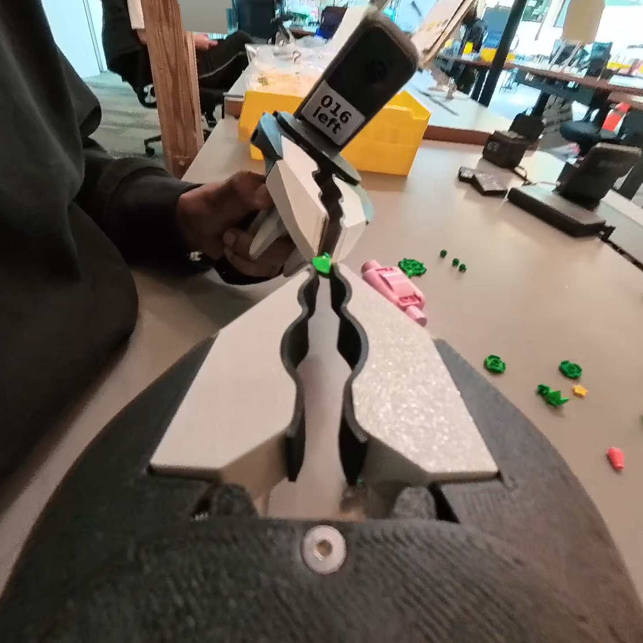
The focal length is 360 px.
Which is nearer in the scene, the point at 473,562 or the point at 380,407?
the point at 473,562

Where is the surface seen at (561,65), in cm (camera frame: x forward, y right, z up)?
(224.7, 157.9, 168.8)

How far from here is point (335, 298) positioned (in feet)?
0.422

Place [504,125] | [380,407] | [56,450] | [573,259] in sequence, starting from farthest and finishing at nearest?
[504,125]
[573,259]
[56,450]
[380,407]

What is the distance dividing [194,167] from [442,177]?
411 millimetres

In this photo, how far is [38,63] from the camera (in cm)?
21.9

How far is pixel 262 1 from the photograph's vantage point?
11.187 feet

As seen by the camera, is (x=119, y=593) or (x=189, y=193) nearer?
(x=119, y=593)

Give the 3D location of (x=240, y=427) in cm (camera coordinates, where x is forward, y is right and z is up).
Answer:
(7.3, -1.6, -2.1)

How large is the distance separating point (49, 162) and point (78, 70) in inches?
185.18

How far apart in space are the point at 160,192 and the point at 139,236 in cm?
4.5

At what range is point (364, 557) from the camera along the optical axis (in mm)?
51

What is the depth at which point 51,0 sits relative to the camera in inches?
126.62

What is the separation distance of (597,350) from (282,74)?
24.92 inches

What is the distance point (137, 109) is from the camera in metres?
3.132

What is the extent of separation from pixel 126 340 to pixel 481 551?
26.7cm

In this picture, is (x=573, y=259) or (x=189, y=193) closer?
(x=189, y=193)

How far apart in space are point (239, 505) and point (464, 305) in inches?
12.69

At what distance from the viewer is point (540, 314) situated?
344mm

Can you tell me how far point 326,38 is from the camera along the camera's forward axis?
90.68 inches

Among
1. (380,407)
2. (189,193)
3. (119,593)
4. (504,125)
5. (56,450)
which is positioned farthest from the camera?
(504,125)

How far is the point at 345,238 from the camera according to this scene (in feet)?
0.558

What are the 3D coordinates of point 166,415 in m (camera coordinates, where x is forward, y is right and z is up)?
(0.075, -0.032, -0.019)
